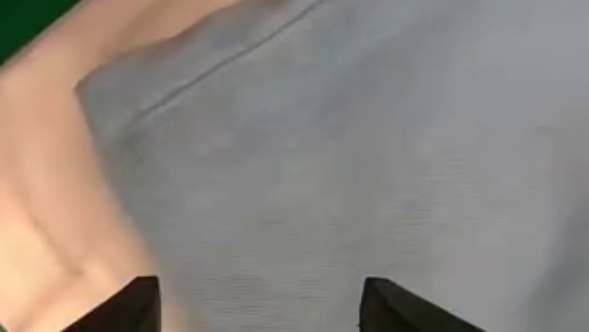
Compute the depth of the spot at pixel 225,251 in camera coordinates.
185 mm
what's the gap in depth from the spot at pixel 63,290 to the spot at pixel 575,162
43 mm
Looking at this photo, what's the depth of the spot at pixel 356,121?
199 mm
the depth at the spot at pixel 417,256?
197 mm
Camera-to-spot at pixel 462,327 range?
86 mm
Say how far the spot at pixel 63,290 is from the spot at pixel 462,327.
126 mm
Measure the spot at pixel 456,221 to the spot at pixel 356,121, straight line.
45 mm
